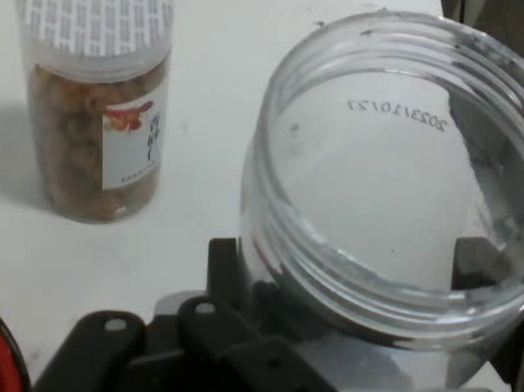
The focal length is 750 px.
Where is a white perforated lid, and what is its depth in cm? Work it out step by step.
Position in the image: (96, 10)
Edges: (17, 16), (172, 16)
Span in the image = 172 - 17 = 155 px
Physical span ≈ 6.1 cm
Depth = focal length · physical span / span in the image = 750 · 6.1 / 155 = 29.5 cm
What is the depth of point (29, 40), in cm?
29.6
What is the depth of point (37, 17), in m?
0.295
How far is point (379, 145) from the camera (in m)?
0.184
